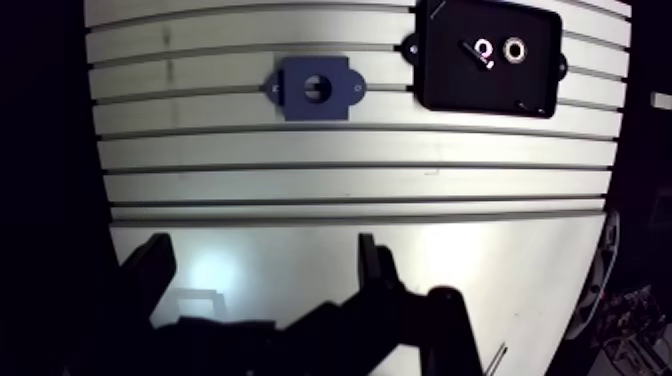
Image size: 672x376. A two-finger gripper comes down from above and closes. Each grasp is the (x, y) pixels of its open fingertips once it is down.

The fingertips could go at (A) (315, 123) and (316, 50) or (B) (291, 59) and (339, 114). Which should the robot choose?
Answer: A

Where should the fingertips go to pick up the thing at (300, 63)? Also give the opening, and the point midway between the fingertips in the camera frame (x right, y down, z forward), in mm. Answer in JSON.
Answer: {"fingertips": [[306, 50], [306, 123]], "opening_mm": 90, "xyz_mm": [-31, -132, 444]}

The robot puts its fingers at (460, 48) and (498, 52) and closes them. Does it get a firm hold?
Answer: No

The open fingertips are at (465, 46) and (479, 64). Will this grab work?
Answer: No

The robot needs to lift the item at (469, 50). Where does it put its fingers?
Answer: [[454, 32], [491, 76]]

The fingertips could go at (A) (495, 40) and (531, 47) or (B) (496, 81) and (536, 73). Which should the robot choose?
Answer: A

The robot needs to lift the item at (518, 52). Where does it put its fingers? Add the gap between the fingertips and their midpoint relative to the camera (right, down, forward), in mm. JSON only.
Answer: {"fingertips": [[512, 69], [513, 29]], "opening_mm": 54, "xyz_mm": [238, -196, 436]}

